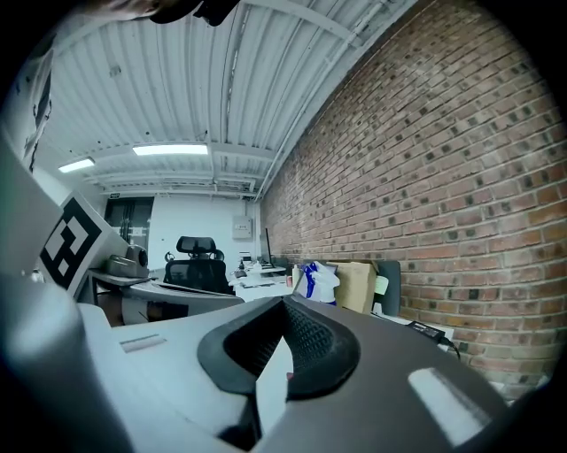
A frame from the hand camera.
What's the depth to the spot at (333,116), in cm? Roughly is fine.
It's 94 centimetres away.

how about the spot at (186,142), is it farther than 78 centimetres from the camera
yes

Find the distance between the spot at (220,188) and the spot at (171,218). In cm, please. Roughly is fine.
Roughly 150 centimetres.

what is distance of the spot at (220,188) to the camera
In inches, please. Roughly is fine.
The spot at (220,188) sits about 122 inches away.

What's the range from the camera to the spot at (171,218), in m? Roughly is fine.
The depth is 2.83 metres.

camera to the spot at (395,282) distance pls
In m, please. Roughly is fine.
It's roughly 0.42 metres from the lens.

